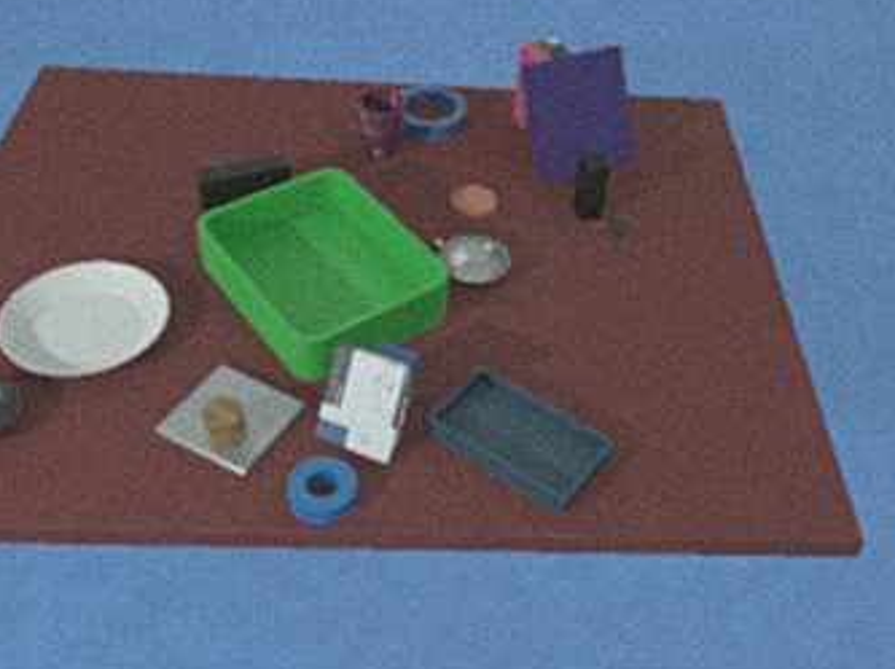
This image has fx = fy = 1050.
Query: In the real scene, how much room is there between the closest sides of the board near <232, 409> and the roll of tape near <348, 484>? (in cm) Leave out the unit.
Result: 4.6
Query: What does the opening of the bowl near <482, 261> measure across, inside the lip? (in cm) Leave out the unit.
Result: 8.0
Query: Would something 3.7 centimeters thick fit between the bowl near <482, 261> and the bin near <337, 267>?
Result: No
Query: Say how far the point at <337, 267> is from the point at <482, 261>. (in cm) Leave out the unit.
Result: 17.5
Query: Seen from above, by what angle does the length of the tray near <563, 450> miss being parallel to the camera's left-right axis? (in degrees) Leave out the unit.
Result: 38
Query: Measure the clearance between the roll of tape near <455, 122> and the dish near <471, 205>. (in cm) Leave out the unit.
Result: 12.1
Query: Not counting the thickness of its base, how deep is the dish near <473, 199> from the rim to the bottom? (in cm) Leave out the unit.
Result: 0.7
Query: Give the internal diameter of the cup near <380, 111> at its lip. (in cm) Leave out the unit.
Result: 5.9
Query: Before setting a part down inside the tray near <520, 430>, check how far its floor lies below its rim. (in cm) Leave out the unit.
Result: 1.9
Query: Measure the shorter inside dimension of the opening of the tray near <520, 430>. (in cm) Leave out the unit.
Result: 8.5
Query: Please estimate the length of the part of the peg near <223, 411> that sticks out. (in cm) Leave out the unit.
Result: 3.6
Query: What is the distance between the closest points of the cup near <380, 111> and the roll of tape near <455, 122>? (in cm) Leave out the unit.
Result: 2.2
